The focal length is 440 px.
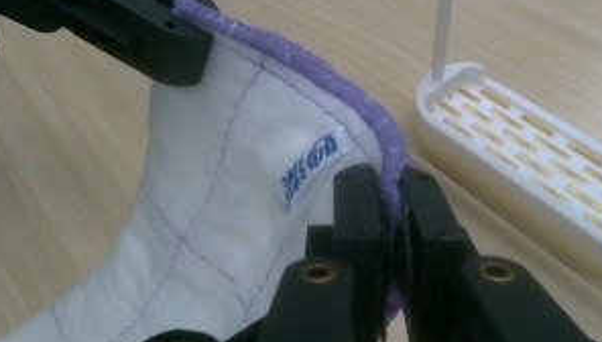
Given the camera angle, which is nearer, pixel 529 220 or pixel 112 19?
pixel 112 19

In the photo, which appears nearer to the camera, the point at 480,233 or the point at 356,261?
the point at 356,261

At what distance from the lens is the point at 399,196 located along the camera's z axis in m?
0.091

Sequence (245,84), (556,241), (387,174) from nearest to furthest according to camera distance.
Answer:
(387,174) → (245,84) → (556,241)

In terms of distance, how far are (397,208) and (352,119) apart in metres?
0.022

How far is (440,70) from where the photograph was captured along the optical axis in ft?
0.860

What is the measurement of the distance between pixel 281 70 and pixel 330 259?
55mm

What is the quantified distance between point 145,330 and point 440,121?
189 mm

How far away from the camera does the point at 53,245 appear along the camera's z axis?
0.266 m

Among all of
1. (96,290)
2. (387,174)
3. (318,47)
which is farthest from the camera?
(318,47)

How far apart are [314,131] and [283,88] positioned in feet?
0.046

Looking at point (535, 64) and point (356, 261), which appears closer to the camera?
point (356, 261)

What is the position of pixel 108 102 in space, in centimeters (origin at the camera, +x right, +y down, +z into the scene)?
(-13.9, -5.0, 33.4)

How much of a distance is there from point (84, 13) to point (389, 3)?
0.943 feet

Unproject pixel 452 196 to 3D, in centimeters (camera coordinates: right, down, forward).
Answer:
(8.7, 1.5, 24.8)

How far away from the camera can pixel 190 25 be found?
0.437ft

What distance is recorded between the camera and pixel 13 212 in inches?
11.19

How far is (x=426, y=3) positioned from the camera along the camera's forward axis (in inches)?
14.13

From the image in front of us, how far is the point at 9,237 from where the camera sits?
0.897 ft

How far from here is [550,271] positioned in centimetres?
21.4

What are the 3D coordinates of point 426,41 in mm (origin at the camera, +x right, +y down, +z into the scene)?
(96, -99, 331)

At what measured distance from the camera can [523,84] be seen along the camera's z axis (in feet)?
0.957

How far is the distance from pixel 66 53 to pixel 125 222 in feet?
0.616
